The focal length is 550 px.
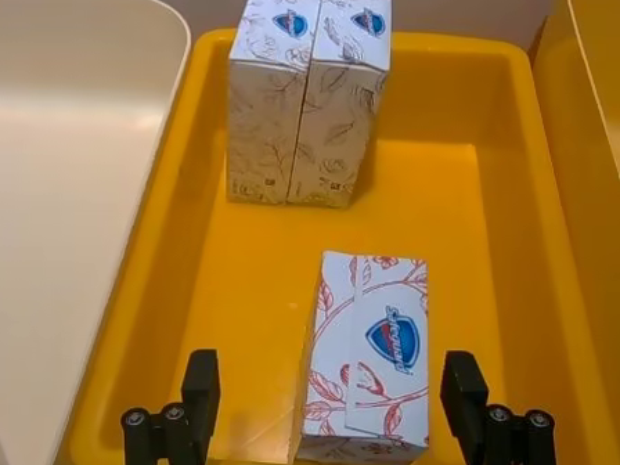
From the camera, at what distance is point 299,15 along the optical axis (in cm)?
25.9

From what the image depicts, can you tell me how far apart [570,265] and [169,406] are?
0.533 ft

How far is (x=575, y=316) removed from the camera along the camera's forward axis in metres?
0.203

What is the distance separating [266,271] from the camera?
293 millimetres

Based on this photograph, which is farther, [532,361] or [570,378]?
[532,361]

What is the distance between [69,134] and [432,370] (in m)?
0.270

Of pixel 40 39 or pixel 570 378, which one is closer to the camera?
pixel 570 378

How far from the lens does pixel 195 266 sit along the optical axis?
0.940 feet

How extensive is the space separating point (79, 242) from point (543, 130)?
0.828ft

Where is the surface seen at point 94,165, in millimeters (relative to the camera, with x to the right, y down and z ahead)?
(-136, -42, 341)

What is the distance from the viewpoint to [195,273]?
0.288 m

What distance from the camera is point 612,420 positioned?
178 mm

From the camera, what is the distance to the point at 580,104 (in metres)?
0.223

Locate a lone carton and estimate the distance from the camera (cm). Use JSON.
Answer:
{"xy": [368, 341], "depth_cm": 15.9}

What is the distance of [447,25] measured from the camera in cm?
32.0

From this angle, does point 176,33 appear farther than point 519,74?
Yes

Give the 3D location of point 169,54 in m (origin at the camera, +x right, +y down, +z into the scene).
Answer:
(-0.084, -0.106, 0.328)

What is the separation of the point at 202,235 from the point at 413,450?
182mm

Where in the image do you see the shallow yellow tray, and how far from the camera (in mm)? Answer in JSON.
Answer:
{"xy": [505, 64], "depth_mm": 300}
